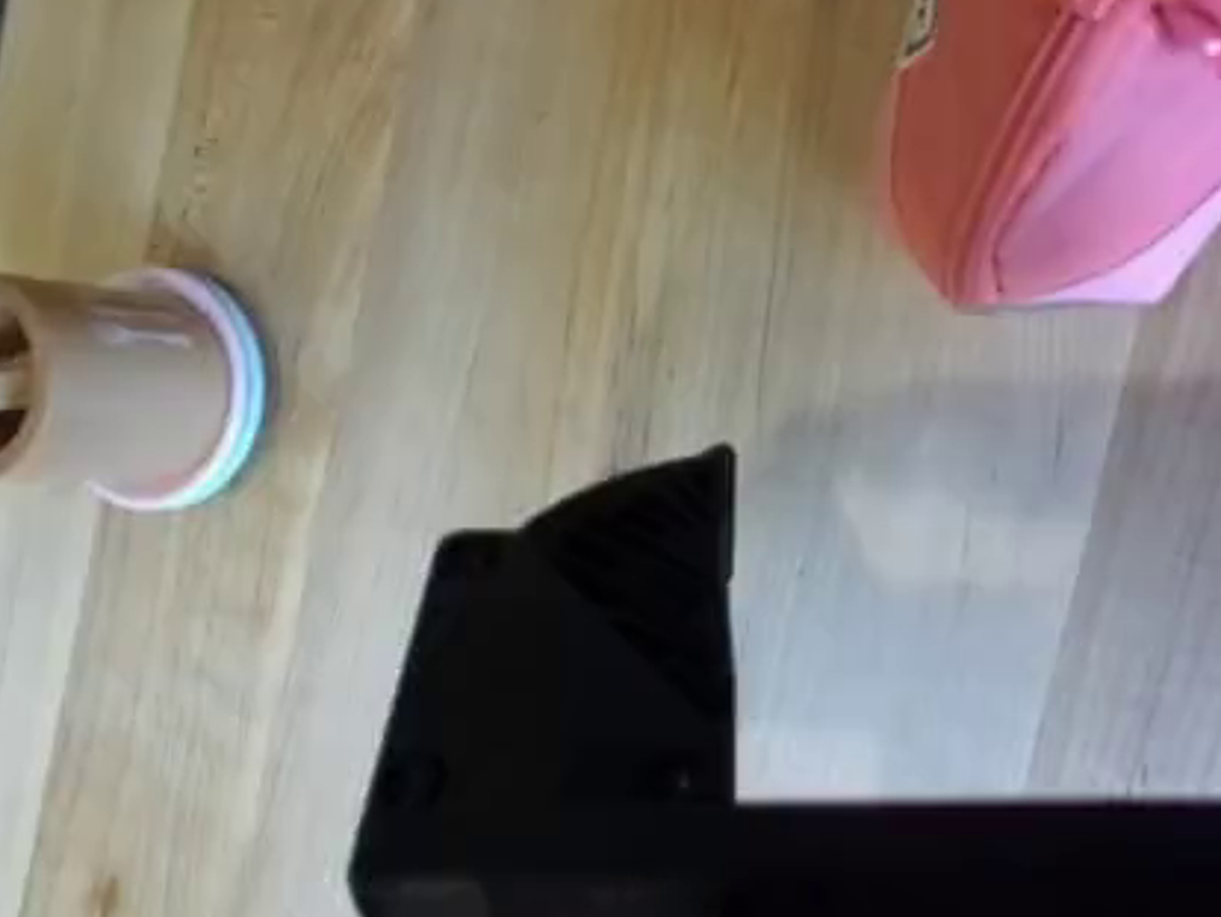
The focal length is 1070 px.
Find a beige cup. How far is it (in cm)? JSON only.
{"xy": [101, 384], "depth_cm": 30.1}
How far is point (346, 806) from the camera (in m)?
0.336
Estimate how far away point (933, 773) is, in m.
0.278
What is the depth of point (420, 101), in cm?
33.4
